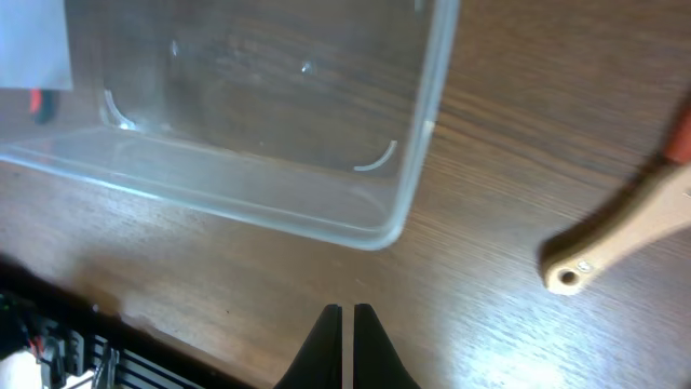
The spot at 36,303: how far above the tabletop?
1.9 cm.
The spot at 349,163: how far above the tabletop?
0.0 cm.
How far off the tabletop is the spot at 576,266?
1.7 cm.
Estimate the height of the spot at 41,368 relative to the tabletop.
3.0 cm.
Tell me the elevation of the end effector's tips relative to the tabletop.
19.4 cm.
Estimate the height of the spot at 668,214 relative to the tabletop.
1.6 cm.
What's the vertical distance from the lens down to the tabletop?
27.3 cm.
